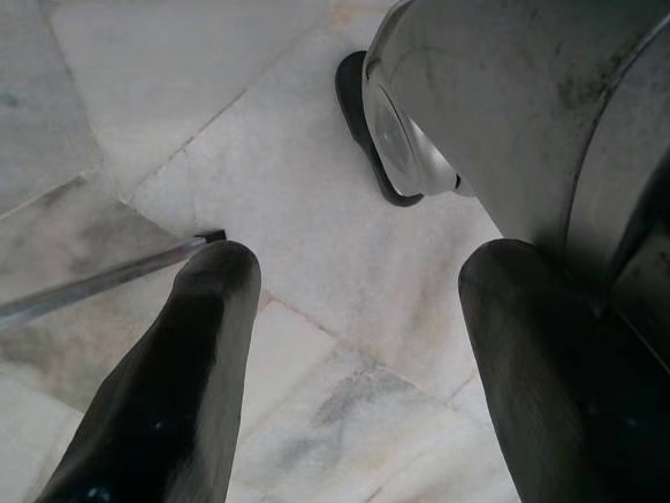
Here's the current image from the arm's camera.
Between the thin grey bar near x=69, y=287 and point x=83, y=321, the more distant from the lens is point x=83, y=321.
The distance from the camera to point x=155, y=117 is 531 mm.
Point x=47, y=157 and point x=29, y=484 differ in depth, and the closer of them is point x=47, y=157.
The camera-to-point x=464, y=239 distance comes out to 591 mm.
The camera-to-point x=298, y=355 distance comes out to 622 mm.
